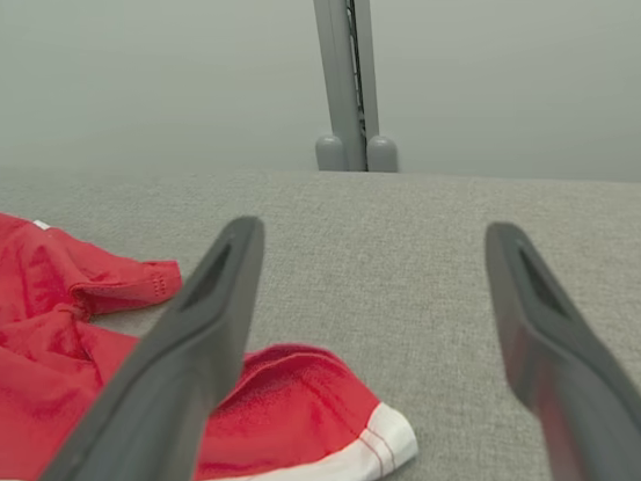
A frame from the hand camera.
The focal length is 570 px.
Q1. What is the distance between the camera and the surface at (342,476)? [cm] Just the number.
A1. 21.4

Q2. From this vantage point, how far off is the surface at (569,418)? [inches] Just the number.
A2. 2.8

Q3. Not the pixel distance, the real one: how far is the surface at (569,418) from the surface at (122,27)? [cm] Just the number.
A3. 78.5

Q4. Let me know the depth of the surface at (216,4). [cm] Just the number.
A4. 68.1

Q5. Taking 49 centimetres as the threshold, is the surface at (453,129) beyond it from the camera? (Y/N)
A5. Y

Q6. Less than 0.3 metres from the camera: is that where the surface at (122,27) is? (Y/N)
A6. N

